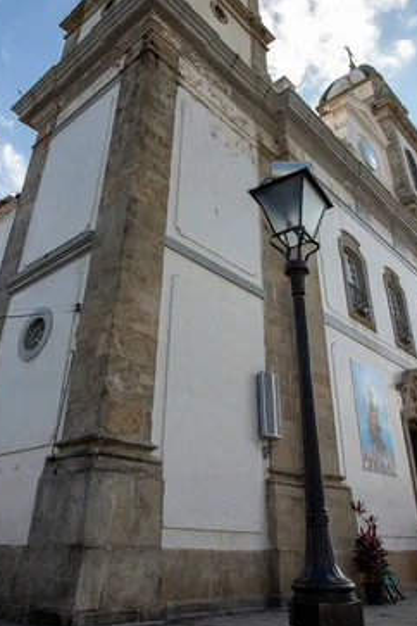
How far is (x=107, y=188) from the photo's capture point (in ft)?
23.9

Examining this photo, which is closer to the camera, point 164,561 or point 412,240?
point 164,561

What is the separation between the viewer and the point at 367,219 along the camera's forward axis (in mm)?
14181

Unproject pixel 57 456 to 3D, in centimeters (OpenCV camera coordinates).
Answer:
(-157, 147, 557)

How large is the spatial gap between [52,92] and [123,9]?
7.85 feet

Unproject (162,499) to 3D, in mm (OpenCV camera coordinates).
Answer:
(-484, 1932, 5686)

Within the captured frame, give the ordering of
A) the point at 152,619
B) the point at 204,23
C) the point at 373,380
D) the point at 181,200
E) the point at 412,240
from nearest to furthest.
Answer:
the point at 152,619
the point at 181,200
the point at 204,23
the point at 373,380
the point at 412,240

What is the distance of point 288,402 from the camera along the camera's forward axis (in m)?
8.20

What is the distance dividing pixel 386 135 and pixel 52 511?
771 inches

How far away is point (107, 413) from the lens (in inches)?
216

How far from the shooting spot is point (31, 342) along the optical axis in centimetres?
736

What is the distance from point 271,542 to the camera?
7.07 meters

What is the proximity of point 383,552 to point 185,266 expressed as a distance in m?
5.24

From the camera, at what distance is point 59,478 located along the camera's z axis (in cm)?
536

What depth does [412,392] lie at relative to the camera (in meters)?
12.6

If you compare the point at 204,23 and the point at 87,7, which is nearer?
the point at 204,23

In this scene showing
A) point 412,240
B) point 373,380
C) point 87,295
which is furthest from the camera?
point 412,240

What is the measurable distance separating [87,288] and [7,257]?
3288 millimetres

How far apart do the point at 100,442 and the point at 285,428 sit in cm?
344

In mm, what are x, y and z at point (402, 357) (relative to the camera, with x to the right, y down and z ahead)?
(4721, 1043, 13034)

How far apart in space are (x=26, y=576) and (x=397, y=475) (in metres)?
7.87

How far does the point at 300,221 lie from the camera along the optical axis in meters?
3.11
